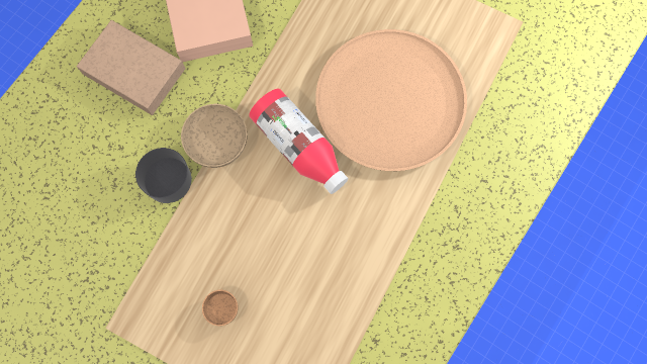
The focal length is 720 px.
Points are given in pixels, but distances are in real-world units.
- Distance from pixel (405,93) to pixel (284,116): 176 mm
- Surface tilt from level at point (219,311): 0 deg
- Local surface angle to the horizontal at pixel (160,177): 0 deg
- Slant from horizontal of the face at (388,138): 0 deg
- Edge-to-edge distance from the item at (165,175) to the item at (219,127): 7 mm
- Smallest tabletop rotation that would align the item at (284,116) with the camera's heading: 39 deg
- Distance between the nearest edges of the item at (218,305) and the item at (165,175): 130 mm
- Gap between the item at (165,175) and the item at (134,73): 63 mm
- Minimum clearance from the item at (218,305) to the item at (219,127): 158 mm
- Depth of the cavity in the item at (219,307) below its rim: 15 mm
